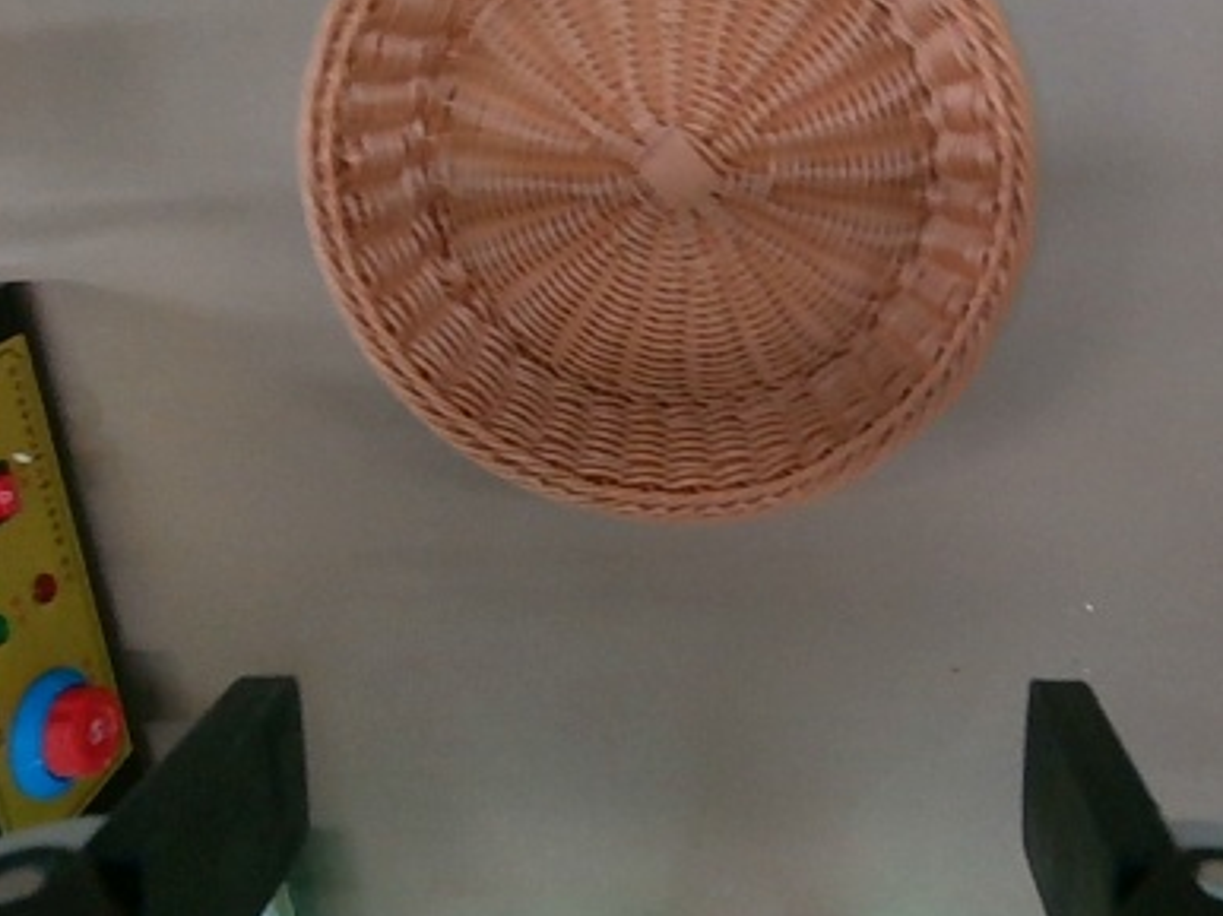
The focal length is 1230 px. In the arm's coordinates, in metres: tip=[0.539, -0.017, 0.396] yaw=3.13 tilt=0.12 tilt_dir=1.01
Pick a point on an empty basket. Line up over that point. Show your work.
Empty basket: at (673, 156)
Where the gripper would land: (789, 187)
Error right in the image ≈ -0.050 m
Error up in the image ≈ 0.013 m
Image right, in the arm's axes = (cos(yaw), sin(yaw)) = (cos(3.13), sin(3.13)) = (-1.000, 0.012)
Image up, in the arm's axes = (-sin(yaw), cos(yaw)) = (-0.012, -1.000)
Move = error right × image right + error up × image up = -0.050 × (-1.000, 0.012) + 0.013 × (-0.012, -1.000) = (0.050, -0.014) m
Goal = tip + move = (0.539, -0.017) + (0.050, -0.014) = (0.589, -0.031) m
Distance to move = √(0.050² + (-0.014)²) = 0.052 m
Lined up before the move (within 0.02 m)? 0.052 ≥ 0.02, so no
